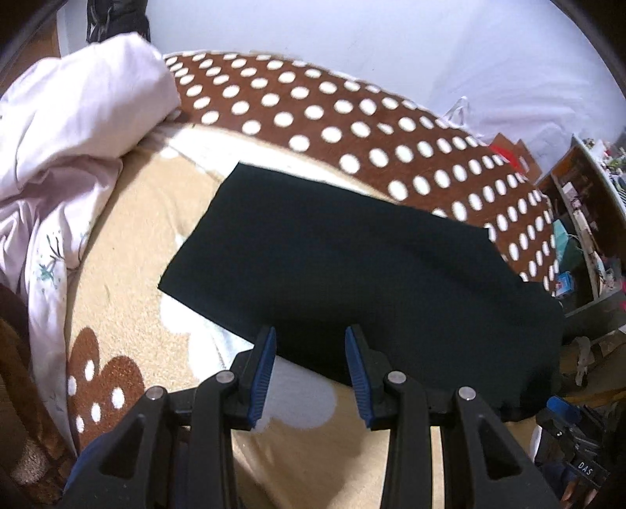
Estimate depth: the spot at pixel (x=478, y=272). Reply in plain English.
Estimated at 22.7cm.
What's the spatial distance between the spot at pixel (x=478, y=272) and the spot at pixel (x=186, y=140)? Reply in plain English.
Best guess: 38.4cm.
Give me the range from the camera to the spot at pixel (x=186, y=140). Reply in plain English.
24.0cm or so.
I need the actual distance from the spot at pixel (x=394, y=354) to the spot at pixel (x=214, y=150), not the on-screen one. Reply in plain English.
They're about 28.3cm apart.
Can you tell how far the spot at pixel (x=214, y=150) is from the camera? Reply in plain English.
24.0cm, roughly.
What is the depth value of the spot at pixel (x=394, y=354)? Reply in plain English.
18.6cm, roughly.
